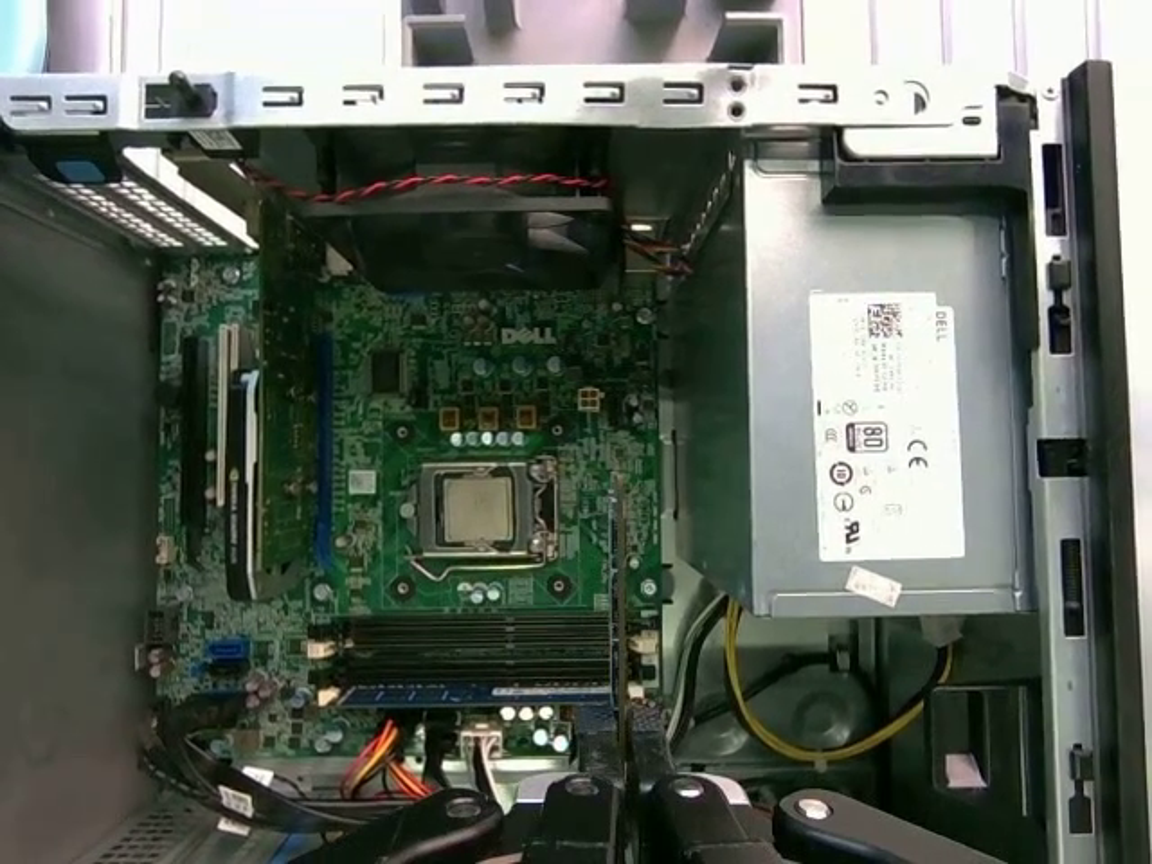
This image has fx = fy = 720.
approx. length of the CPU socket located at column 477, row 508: 67 mm
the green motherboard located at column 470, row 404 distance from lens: 346 mm
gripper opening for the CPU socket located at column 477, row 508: 44 mm
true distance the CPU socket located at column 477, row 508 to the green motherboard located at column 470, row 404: 50 mm
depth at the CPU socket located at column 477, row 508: 340 mm
